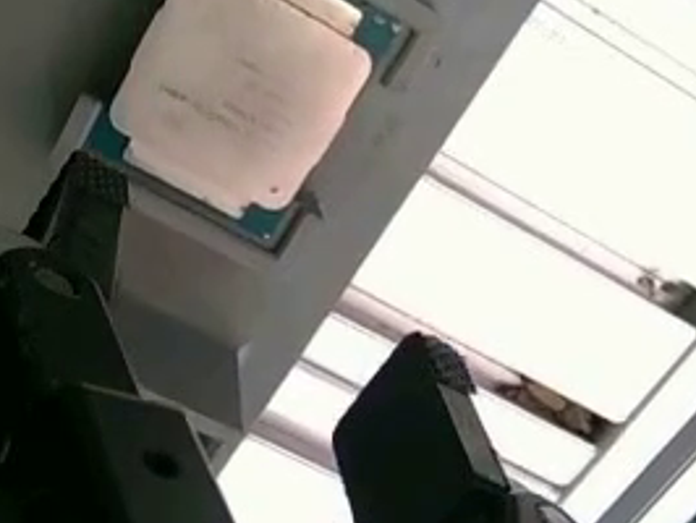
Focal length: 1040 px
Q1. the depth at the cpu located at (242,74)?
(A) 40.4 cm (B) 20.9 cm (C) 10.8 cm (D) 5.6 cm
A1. (B) 20.9 cm

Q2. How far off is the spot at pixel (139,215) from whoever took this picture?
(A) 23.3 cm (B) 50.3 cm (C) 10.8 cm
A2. (A) 23.3 cm

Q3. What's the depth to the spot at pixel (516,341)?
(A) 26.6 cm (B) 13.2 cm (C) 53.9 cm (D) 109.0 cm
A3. (A) 26.6 cm

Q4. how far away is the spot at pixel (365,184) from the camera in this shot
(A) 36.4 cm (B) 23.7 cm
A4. (B) 23.7 cm

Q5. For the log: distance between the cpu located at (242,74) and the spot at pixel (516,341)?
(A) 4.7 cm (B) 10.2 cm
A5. (B) 10.2 cm

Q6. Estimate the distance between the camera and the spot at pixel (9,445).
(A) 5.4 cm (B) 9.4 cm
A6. (B) 9.4 cm

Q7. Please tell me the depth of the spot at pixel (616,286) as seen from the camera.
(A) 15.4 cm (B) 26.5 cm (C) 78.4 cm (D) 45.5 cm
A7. (B) 26.5 cm

